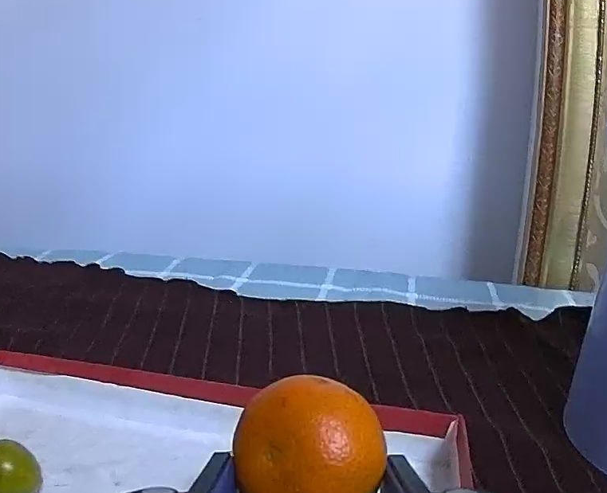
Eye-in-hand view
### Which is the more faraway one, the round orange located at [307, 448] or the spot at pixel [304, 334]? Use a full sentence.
For the round orange located at [307, 448] versus the spot at pixel [304, 334], the deeper object is the spot at pixel [304, 334].

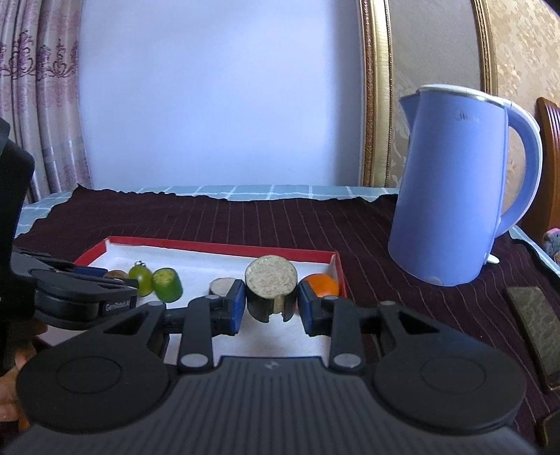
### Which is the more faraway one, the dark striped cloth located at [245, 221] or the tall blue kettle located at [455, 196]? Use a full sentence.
For the dark striped cloth located at [245, 221] versus the tall blue kettle located at [455, 196], the deeper object is the dark striped cloth.

